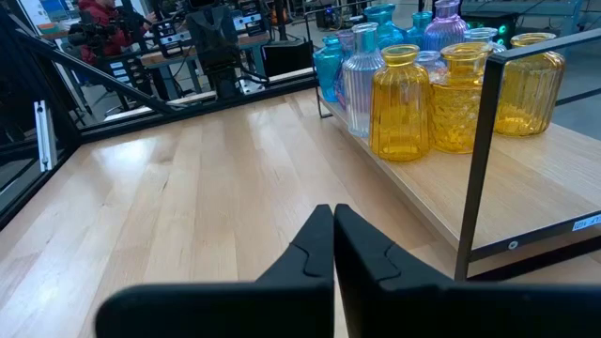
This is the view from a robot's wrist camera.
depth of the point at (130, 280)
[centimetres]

30.6 cm

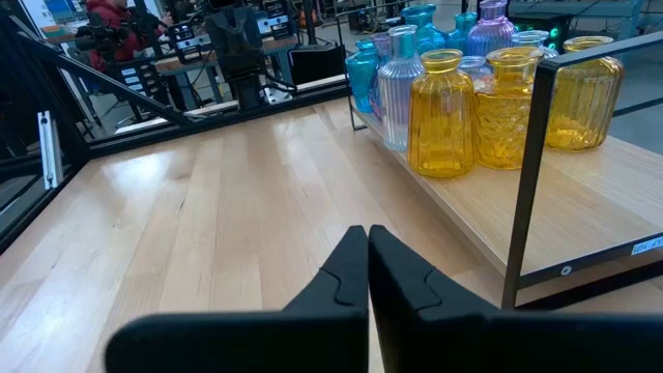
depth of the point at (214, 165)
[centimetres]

55.2 cm

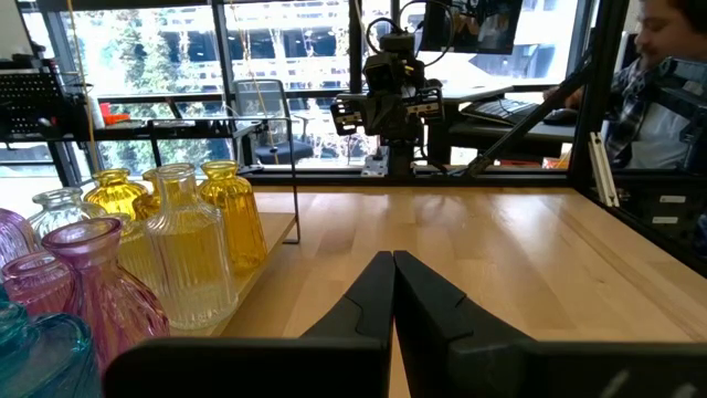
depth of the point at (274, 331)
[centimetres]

34.1 cm

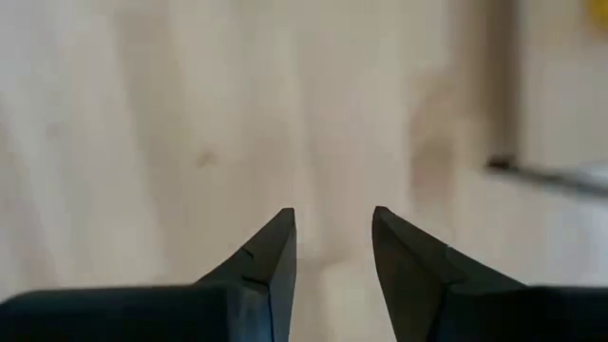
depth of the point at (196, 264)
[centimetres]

27.9 cm

